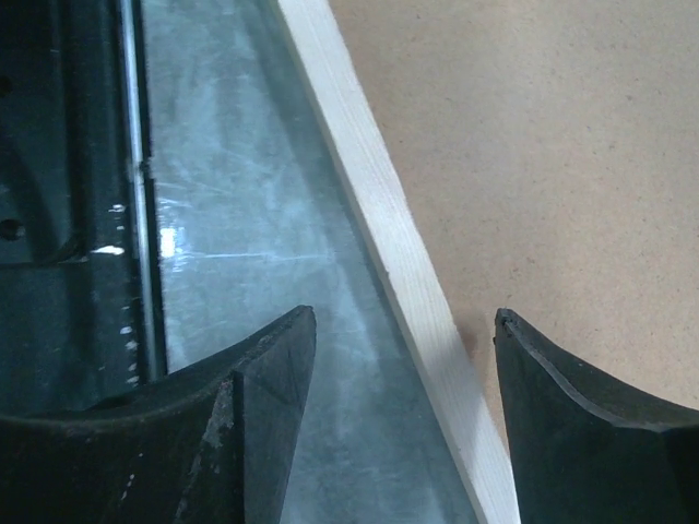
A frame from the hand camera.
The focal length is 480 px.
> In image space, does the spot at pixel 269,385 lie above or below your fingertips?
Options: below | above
below
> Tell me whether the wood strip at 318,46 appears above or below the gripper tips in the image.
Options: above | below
above
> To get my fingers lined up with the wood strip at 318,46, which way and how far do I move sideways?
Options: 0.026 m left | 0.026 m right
0.026 m left
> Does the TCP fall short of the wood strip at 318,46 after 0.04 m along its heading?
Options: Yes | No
Yes
